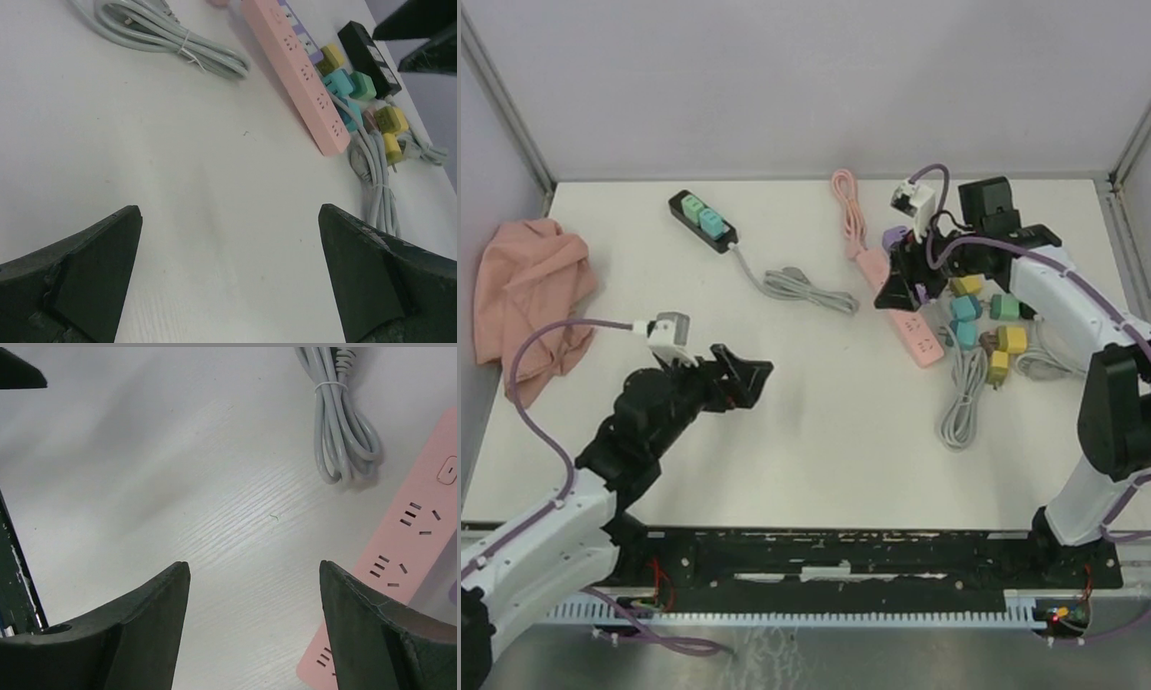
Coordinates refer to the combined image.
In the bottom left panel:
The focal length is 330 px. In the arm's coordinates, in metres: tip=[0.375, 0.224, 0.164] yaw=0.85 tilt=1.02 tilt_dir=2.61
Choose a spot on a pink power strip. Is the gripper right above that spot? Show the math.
Pink power strip: pixel (421, 544)
Where the gripper would land: (306, 565)
Error right in the picture ≈ 0.087 m
Error up in the picture ≈ 0.014 m
Picture right, in the arm's axes = (cos(yaw), sin(yaw)) = (cos(0.85), sin(0.85)) = (0.660, 0.751)
Picture up, in the arm's axes = (-sin(yaw), cos(yaw)) = (-0.751, 0.660)
Move = error right × picture right + error up × picture up = 0.087 × (0.660, 0.751) + 0.014 × (-0.751, 0.660) = (0.047, 0.075) m
New position = tip + move = (0.375, 0.224) + (0.047, 0.075) = (0.422, 0.299) m
Length of the move = √(0.047² + 0.075²) = 0.089 m
Lined up (within 0.02 m)? 0.089 ≥ 0.02, so no
